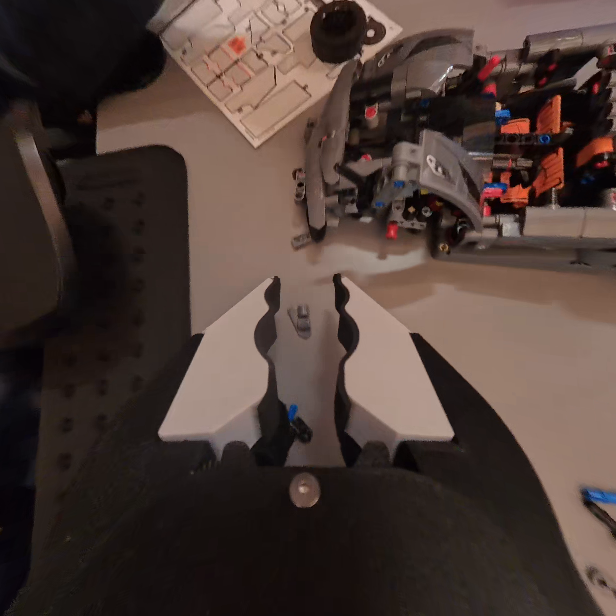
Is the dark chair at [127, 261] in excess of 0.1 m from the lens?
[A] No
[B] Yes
[B]
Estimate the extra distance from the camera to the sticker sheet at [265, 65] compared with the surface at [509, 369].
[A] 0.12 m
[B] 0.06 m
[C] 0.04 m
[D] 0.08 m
[B]
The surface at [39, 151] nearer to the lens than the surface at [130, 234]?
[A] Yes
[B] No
[A]
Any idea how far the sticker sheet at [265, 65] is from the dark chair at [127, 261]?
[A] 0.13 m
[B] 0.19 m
[B]
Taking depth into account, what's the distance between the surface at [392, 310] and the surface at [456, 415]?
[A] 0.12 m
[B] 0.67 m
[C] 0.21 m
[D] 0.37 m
[A]
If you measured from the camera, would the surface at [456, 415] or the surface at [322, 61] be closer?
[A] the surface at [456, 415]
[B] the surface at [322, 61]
[A]
